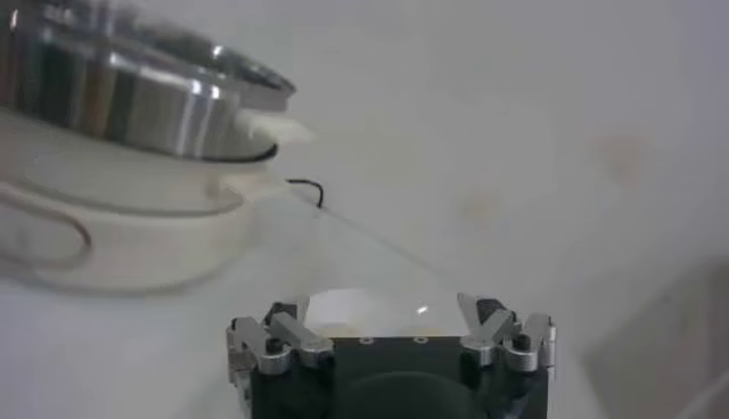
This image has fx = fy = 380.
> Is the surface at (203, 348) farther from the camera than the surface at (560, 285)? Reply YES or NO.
NO
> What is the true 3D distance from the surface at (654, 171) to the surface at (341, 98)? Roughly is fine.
Close to 486 millimeters.
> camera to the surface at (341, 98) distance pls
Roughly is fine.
Roughly 671 millimeters.
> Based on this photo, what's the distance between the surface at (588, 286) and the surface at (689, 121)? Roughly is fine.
approx 251 millimeters
